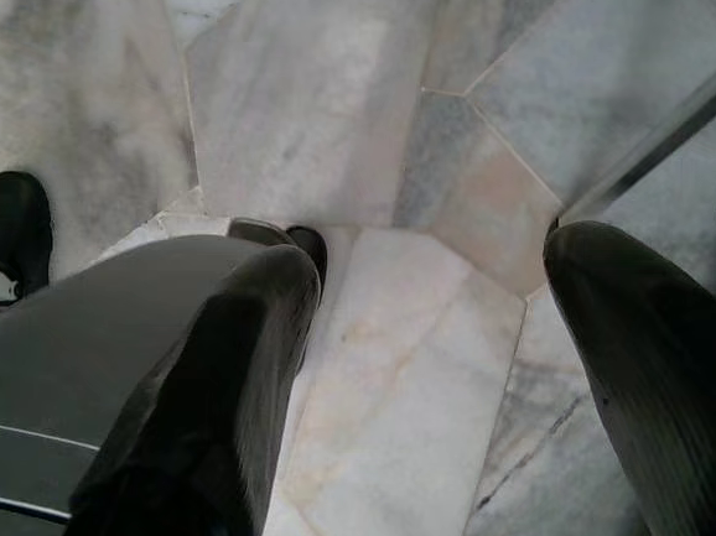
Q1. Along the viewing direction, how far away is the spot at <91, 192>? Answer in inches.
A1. 24.1 in

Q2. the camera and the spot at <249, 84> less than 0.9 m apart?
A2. Yes

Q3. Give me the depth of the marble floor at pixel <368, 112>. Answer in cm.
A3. 60.4 cm

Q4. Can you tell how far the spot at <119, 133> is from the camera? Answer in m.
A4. 0.602 m

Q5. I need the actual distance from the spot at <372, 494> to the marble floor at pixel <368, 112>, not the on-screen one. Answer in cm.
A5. 49.6 cm

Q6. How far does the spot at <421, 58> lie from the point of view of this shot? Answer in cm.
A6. 59.5 cm

